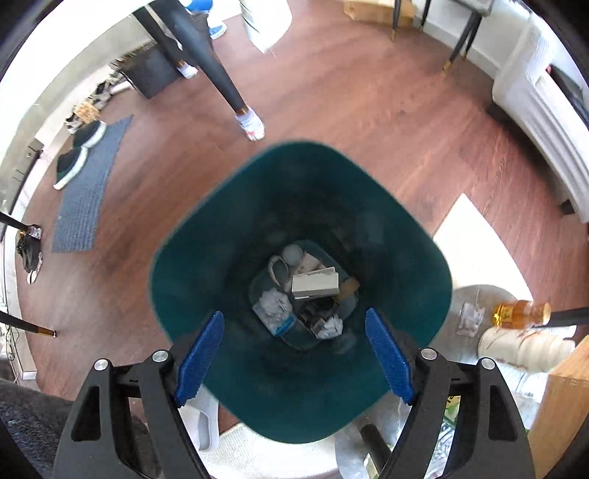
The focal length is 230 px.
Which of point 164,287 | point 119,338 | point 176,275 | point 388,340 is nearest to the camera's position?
point 388,340

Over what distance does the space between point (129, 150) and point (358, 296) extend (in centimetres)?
83.3

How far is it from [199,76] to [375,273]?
0.914 m

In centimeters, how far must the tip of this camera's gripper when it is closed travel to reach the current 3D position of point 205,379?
10.5

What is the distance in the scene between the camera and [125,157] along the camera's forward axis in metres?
0.570

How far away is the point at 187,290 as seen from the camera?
227mm

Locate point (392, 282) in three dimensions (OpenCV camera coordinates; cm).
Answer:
(12.7, 4.3, 26.9)

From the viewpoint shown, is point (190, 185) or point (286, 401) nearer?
point (286, 401)

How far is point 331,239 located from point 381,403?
0.284 m

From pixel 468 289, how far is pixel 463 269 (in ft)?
0.557

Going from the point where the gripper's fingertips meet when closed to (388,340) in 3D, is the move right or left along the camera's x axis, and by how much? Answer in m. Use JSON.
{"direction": "right", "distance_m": 0.038}

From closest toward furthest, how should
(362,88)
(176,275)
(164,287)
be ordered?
(164,287)
(176,275)
(362,88)

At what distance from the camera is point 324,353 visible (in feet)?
1.143

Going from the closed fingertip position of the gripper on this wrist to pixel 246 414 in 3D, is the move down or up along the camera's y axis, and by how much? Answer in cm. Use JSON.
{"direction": "down", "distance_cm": 10.1}

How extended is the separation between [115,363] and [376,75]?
1.219 m

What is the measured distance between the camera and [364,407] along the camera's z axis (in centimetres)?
13.8

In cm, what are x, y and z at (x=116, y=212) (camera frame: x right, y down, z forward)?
(-53.7, -10.9, 52.1)

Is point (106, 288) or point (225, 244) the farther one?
point (106, 288)

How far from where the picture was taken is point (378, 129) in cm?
51.7

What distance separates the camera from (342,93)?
0.556m

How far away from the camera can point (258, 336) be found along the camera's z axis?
1.231 ft

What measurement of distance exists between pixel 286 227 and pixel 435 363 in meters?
0.332

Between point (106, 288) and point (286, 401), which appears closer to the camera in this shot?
point (286, 401)

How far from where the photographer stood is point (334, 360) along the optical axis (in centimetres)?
29.7

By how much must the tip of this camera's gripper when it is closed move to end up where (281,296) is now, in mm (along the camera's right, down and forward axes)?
(-22, 47, 263)

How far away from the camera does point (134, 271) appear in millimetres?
475

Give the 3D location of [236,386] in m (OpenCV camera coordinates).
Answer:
(-0.054, 0.130, 0.180)
